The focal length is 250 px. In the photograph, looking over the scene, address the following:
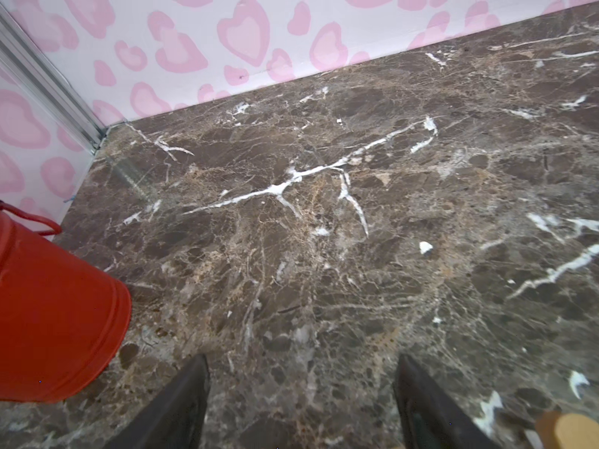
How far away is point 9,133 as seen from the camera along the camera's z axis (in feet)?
1.050

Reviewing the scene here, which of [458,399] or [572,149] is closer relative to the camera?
[458,399]

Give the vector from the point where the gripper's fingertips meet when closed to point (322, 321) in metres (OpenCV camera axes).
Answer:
(0.016, 0.014, 0.082)

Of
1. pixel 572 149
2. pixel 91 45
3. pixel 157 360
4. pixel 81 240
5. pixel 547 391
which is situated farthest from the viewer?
pixel 91 45

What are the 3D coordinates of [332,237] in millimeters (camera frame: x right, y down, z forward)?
(28, 10, 212)

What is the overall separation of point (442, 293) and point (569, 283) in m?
0.078

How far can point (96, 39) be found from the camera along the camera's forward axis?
342 millimetres

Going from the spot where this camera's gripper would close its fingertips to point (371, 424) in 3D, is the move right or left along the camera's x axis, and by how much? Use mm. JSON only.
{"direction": "right", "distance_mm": 40}

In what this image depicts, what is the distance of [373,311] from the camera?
174mm

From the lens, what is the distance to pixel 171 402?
6.9 centimetres

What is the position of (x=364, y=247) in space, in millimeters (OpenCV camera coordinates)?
(52, 17, 202)

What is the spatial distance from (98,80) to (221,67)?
18.6cm

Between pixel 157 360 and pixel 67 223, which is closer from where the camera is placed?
pixel 157 360

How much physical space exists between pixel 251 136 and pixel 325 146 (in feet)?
0.319

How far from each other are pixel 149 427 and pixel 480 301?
18.7 cm

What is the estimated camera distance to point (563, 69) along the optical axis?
272mm

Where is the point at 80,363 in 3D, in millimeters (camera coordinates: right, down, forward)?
(-150, 89, 173)

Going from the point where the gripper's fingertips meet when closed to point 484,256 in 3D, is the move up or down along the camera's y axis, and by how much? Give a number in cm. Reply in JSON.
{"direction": "up", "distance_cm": 2.9}

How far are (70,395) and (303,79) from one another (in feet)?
1.307

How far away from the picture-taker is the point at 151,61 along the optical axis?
36.7 cm

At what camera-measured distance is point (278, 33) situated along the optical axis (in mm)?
357

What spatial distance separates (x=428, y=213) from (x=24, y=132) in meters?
0.502

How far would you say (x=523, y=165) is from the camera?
0.215 metres

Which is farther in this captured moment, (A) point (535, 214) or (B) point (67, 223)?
(B) point (67, 223)

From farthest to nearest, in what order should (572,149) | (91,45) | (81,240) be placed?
(91,45)
(81,240)
(572,149)

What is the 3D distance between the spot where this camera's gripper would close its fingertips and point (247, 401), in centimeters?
9.0

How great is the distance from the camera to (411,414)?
0.272 feet
